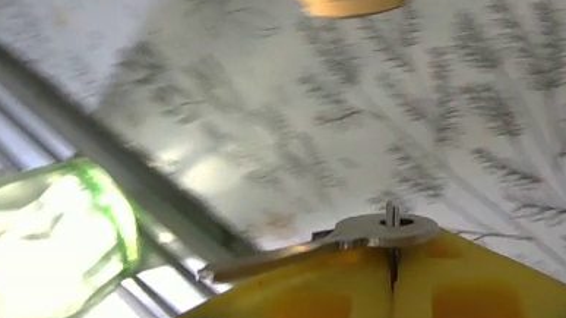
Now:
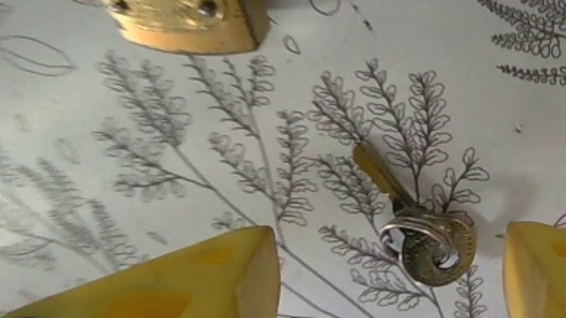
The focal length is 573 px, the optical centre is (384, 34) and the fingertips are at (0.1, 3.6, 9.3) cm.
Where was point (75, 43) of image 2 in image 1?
[279, 8]
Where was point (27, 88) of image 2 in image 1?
[252, 48]
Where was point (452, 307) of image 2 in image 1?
out of view
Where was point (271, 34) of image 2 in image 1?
out of view
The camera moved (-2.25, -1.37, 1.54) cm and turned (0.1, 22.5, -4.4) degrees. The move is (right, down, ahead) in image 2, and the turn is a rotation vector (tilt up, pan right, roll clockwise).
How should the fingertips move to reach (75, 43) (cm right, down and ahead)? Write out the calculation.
In image 1: (279, 8)
Lens distortion: small
With the camera's turn undone = (279, 8) rotated by (-0.1, -22.5, 4.4) degrees = (17, -14)
Shift in x = 17 - 75 = -58 px
Pixels from centre = 17 - 384 = -367 px
Depth = (focal length * move right - pixels from centre * move ahead) / shift = (573 * (-2.25) - (-367) * 1.54) / (-58) = (-1289.25 - (-565.18)) / (-58) = -724.07 / (-58) = 12.5 cm
Right of the camera = (x - centre x) * depth / focal length = (75 - 384) * 12.5 / 573 = -6.7 cm
Down from the camera = (y - centre y) * depth / focal length = (43 - 34) * 12.5 / 573 = 0.2 cm
Offset = (right, down, depth) - fingertips = (-6.7, 0.2, 12.5) - (0.1, 3.6, 9.3) = (-6.8, -3.4, 3.2) cm
Would the fingertips close on that exact spot? no
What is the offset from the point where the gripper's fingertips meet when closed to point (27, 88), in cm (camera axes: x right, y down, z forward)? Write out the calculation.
In image 1: (252, 48)
Lens distortion: small
With the camera's turn undone = (252, 48) rotated by (-0.1, -22.5, 4.4) degrees = (-25, 30)
Shift in y = 30 - 88 = -58 px
Pixels from centre = 30 - 34 = -4 px
Depth = (focal length * move down - pixels from centre * move ahead) / shift = (573 * (-1.37) - (-4) * 1.54) / (-58) = (-785.01 - (-6.16)) / (-58) = -778.85 / (-58) = 13.4 cm
Right of the camera ≈ -8.5 cm
Down from the camera ≈ 1.3 cm
Offset = (right, down, depth) - fingertips = (-8.5, 1.3, 13.4) - (0.1, 3.6, 9.3) = (-8.6, -2.3, 4.1) cm
Would the fingertips close on that exact spot? no
